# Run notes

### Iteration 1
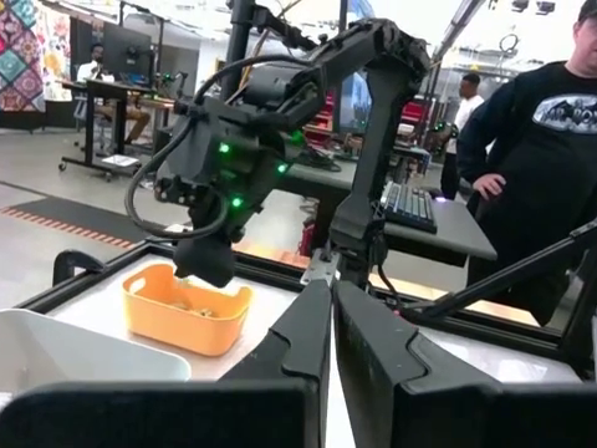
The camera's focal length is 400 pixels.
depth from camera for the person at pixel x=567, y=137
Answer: 1.23m
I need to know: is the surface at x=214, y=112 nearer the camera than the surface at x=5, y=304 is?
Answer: yep
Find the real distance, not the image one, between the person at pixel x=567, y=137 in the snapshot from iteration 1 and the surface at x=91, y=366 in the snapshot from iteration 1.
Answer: 1.39m

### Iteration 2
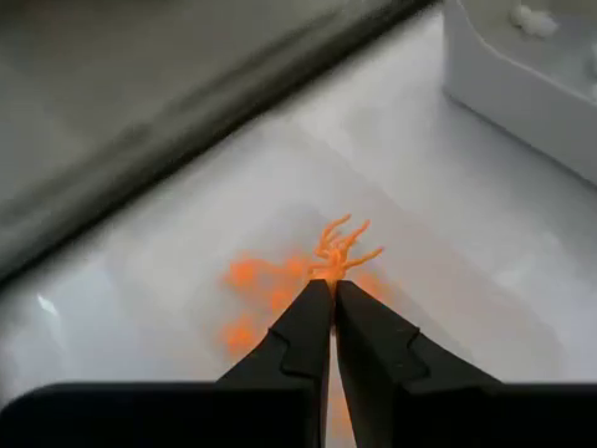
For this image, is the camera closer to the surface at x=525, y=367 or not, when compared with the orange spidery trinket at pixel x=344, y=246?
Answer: yep
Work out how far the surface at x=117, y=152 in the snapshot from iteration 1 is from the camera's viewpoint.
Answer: 4.49m
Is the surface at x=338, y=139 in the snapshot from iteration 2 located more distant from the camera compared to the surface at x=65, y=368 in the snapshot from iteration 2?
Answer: yep
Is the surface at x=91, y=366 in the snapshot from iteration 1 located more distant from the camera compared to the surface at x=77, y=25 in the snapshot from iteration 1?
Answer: nope
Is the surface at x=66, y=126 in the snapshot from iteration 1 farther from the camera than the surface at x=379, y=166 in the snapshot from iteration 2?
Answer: yep
